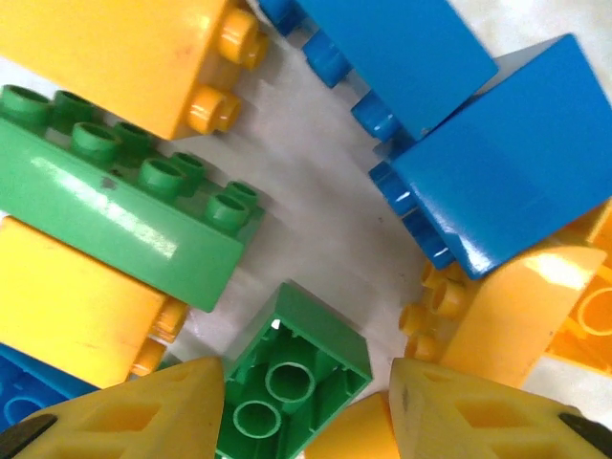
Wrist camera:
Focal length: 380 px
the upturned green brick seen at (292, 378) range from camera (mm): 104
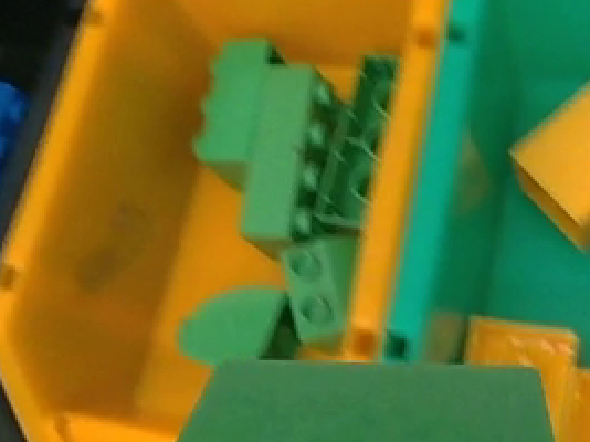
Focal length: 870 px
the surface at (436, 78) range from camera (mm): 238
